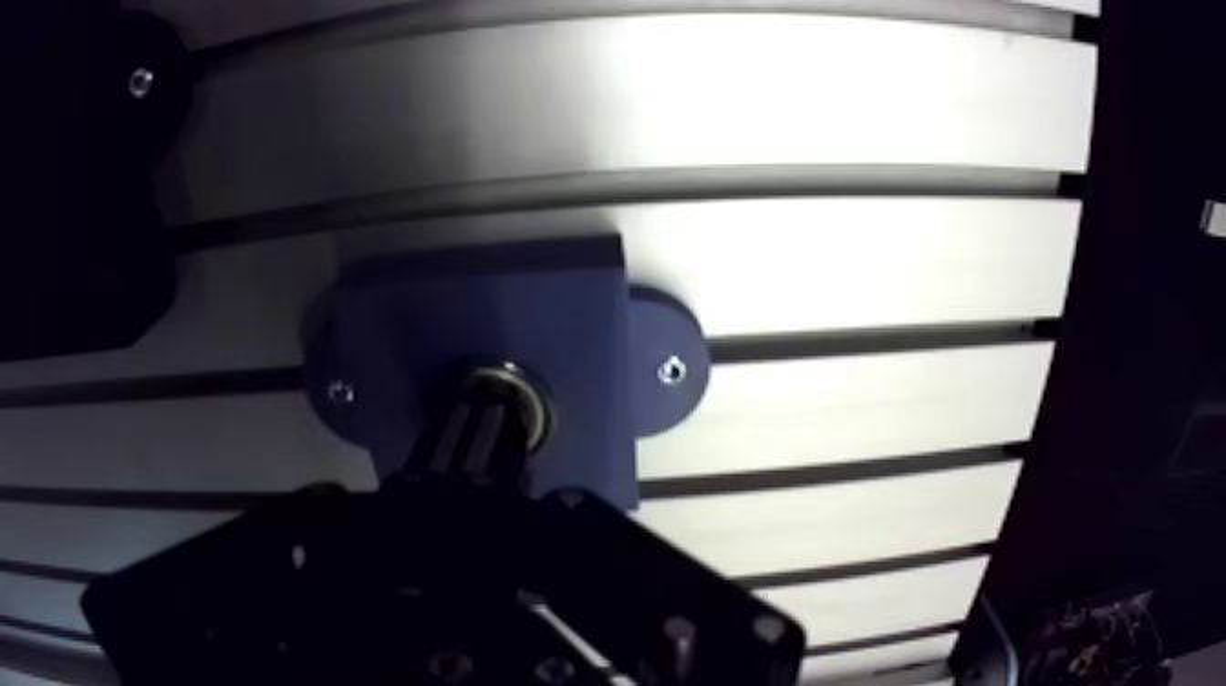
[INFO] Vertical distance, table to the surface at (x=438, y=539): 3.7 inches
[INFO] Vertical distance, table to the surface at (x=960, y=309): 0.0 inches
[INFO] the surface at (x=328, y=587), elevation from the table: 4.3 inches
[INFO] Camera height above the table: 7.0 inches
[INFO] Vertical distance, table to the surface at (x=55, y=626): 0.0 inches
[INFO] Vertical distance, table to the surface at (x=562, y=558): 3.5 inches
